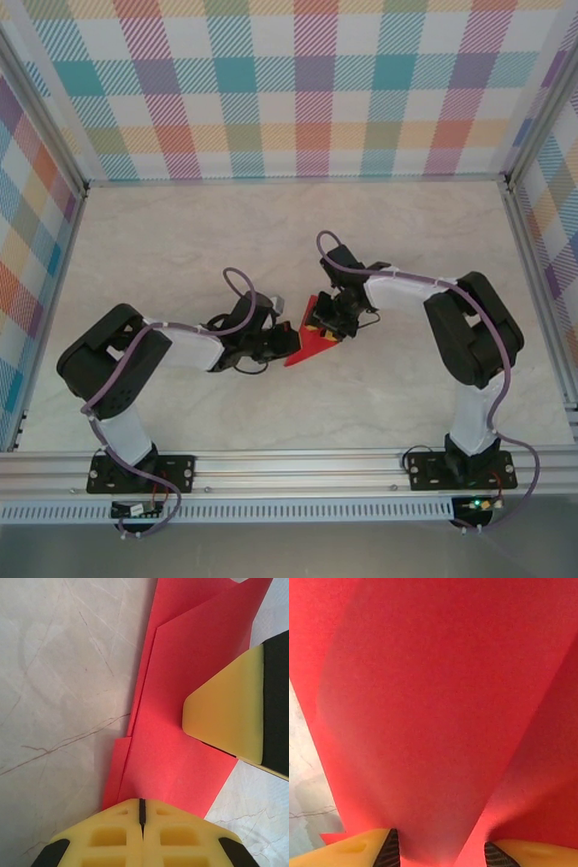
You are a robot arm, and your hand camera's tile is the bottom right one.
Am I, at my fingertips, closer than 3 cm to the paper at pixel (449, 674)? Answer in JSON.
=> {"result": false}
